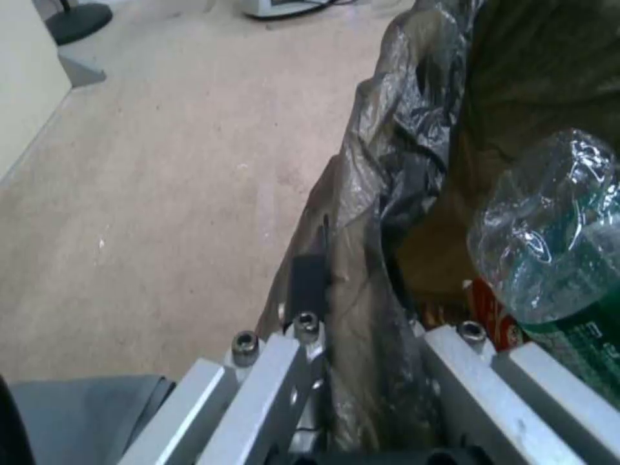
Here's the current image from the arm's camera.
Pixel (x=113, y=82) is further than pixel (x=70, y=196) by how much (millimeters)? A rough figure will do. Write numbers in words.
three hundred sixty-four millimetres

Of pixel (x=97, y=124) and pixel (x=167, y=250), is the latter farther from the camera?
no

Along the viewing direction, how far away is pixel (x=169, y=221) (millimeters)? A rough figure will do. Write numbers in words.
eight hundred one millimetres

